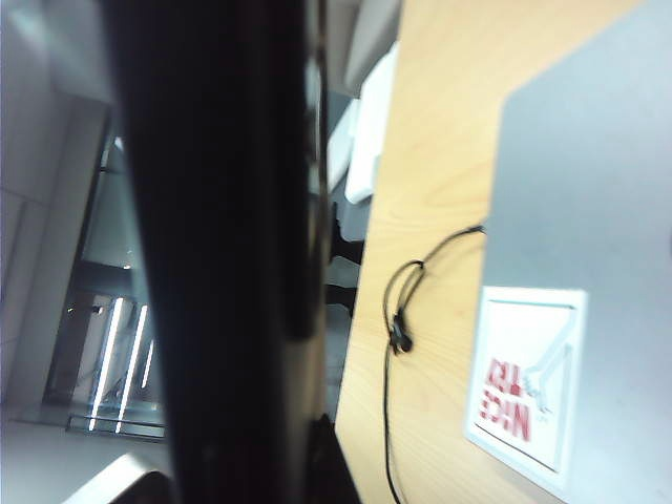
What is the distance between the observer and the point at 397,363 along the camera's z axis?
48.9cm

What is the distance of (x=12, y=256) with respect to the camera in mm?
3975

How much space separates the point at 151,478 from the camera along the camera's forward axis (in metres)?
0.18

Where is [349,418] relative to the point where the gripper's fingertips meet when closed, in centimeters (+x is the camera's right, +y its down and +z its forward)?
(1.8, 17.9, 52.1)

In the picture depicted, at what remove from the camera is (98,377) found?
4.45m

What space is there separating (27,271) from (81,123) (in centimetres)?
143.5

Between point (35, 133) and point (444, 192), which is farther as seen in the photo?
point (35, 133)

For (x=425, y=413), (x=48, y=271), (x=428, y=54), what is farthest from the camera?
(x=48, y=271)

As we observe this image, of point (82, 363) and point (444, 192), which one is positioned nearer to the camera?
point (444, 192)

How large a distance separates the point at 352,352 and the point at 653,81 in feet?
1.68

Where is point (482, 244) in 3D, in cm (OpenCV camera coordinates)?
(10.7, -0.5, 36.5)

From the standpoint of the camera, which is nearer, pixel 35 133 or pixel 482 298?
pixel 482 298

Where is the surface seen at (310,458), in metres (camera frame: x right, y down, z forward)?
(-0.005, 0.035, 0.081)

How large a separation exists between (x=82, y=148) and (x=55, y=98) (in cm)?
47.6

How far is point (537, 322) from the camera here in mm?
253

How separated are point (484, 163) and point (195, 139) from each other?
14.37 inches

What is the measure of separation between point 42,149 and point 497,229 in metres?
4.78

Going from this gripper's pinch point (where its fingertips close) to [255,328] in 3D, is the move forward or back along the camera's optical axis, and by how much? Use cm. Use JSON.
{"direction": "back", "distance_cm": 3.9}

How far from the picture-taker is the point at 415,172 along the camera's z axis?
542 millimetres

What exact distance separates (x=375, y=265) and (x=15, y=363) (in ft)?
15.60

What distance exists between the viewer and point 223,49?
4.8 centimetres

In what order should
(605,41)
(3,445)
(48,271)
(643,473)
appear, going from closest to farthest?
1. (643,473)
2. (605,41)
3. (3,445)
4. (48,271)

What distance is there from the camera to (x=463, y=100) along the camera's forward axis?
0.45m

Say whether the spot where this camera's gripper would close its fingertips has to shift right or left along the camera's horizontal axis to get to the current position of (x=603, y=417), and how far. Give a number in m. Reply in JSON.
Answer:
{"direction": "right", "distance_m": 0.119}

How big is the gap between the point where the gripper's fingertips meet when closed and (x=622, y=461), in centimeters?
15.8

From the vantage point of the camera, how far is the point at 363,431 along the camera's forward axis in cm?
55.1

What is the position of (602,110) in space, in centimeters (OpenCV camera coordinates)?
(12.6, -6.8, 23.2)
